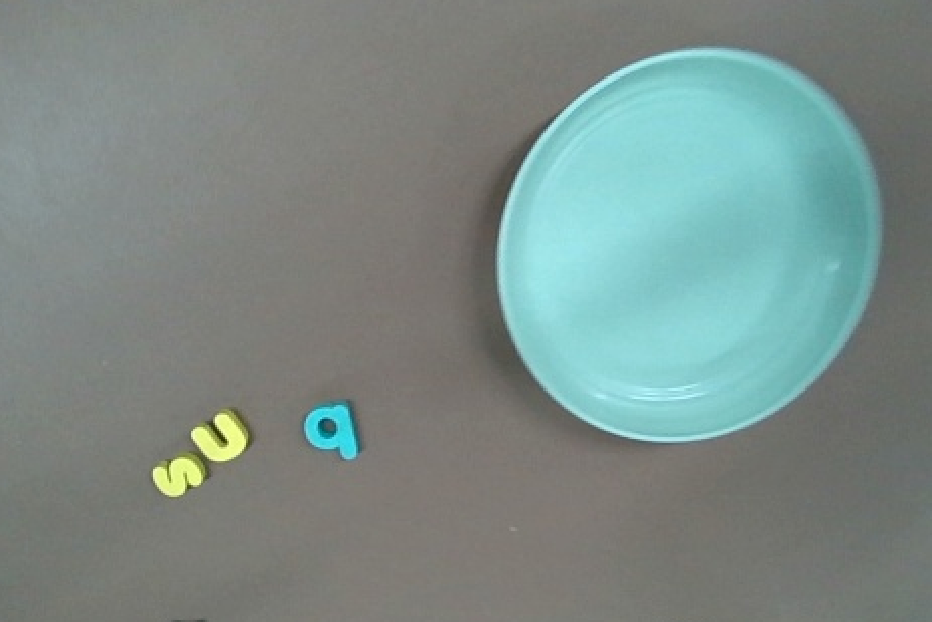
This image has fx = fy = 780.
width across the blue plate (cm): 19.8
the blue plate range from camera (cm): 41.1
